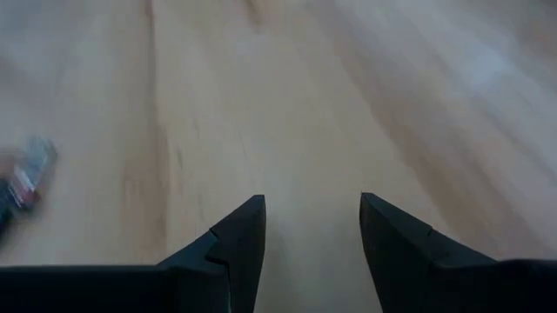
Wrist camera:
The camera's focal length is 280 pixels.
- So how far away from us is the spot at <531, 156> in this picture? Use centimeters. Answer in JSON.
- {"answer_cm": 12.1}
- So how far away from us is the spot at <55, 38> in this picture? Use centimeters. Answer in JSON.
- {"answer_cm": 22.5}
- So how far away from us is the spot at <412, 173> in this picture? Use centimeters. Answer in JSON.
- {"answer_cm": 12.3}
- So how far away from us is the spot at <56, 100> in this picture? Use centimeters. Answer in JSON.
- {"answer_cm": 18.0}
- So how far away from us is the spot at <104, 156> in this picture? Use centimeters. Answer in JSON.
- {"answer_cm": 14.9}
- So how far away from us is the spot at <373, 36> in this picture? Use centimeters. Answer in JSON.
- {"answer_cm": 18.1}
